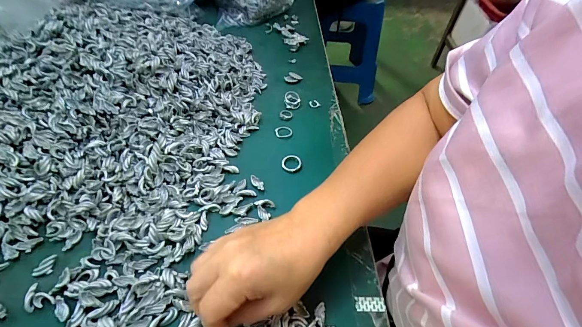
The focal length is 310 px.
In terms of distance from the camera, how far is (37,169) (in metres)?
0.340

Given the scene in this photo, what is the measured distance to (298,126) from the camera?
1.456ft

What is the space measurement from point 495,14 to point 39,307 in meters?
1.631

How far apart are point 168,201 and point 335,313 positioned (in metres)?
0.212

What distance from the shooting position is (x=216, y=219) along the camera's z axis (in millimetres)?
342

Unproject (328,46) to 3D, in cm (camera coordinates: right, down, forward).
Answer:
(20.0, -61.7, 163.7)

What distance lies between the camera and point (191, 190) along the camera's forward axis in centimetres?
35.5

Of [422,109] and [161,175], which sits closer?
[422,109]

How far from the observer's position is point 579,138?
14.6 centimetres

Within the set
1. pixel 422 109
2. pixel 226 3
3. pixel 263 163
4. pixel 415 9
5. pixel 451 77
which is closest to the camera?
pixel 451 77

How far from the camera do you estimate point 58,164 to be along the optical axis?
0.349 metres

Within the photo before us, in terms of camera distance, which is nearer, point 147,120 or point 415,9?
point 147,120

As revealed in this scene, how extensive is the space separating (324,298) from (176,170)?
0.219 m

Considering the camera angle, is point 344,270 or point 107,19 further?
point 107,19

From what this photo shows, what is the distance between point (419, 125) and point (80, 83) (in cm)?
40.0

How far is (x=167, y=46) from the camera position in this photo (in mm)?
456

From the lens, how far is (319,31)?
620mm

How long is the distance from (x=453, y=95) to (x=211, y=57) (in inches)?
14.15

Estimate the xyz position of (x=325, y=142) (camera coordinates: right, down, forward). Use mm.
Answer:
(47, -29, 426)

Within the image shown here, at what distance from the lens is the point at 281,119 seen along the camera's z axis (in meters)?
0.452

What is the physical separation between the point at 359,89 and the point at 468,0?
1.909 feet

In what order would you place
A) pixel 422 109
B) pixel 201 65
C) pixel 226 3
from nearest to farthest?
1. pixel 422 109
2. pixel 201 65
3. pixel 226 3

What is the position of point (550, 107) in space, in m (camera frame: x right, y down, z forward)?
(0.134, -0.029, 0.161)
